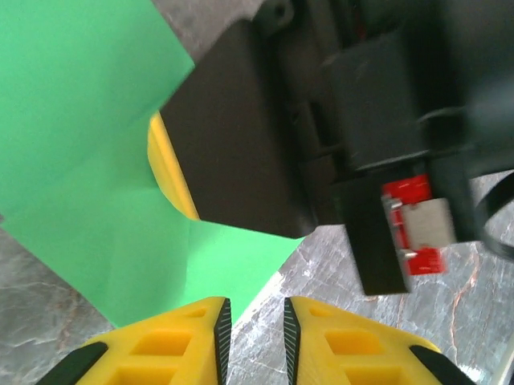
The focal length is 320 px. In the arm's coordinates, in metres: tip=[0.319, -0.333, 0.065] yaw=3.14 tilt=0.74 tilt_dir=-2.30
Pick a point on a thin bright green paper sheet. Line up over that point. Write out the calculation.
Thin bright green paper sheet: pixel (90, 67)
Where the gripper would land: (197, 281)
Offset right in the picture ≈ -0.043 m
Offset up in the picture ≈ 0.087 m
Picture right, in the arm's axes = (cos(yaw), sin(yaw)) = (cos(3.14), sin(3.14)) = (-1.000, 0.002)
Picture up, in the arm's axes = (-sin(yaw), cos(yaw)) = (-0.002, -1.000)
Move = offset right × picture right + offset up × picture up = -0.043 × (-1.000, 0.002) + 0.087 × (-0.002, -1.000) = (0.043, -0.087) m
Target = tip + move = (0.319, -0.333) + (0.043, -0.087) = (0.362, -0.420) m
Length of the move = √(0.043² + (-0.087)²) = 0.097 m
Lined up before the move (within 0.02 m)? 0.097 ≥ 0.02, so no
